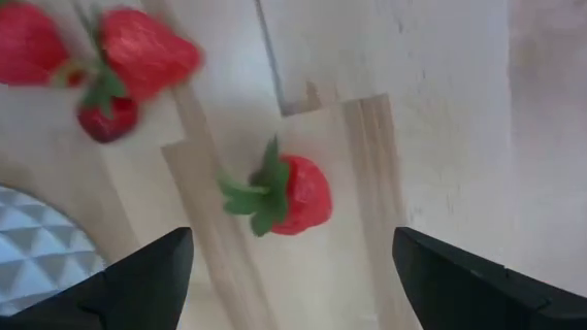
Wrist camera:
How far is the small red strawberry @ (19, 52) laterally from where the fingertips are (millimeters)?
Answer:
103 to the left
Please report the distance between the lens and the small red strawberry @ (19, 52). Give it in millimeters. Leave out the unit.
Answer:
122
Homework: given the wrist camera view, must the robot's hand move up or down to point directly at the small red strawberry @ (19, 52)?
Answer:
up
